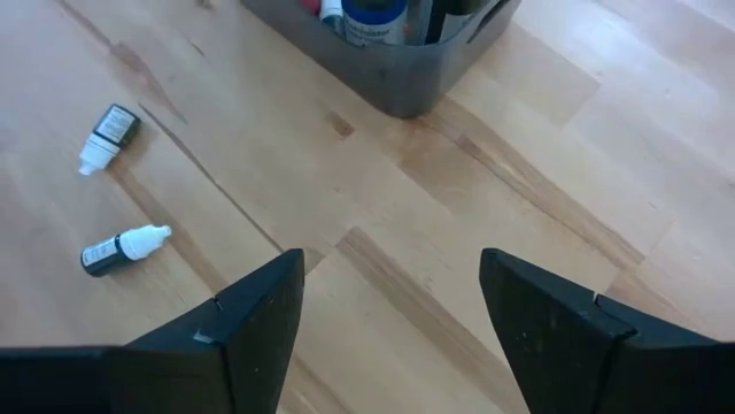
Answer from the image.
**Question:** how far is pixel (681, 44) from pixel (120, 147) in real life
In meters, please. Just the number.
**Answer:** 0.373

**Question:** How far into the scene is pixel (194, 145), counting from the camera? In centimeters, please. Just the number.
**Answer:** 24.4

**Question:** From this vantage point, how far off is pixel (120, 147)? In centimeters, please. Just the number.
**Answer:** 23.8

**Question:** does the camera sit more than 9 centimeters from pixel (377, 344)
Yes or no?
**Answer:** Yes

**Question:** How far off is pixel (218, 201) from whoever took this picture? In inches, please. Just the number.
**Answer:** 9.2

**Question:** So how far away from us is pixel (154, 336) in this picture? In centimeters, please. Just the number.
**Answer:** 6.0

